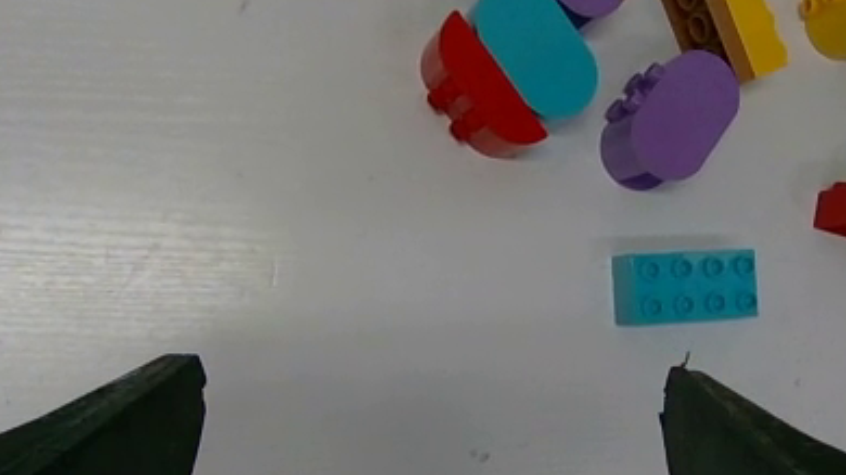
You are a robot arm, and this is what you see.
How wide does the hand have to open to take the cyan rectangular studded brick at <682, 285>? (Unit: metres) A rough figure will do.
roughly 0.03 m
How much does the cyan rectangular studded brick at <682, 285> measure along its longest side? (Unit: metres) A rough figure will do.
roughly 0.07 m
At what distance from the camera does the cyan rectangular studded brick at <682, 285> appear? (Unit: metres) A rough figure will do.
roughly 0.38 m
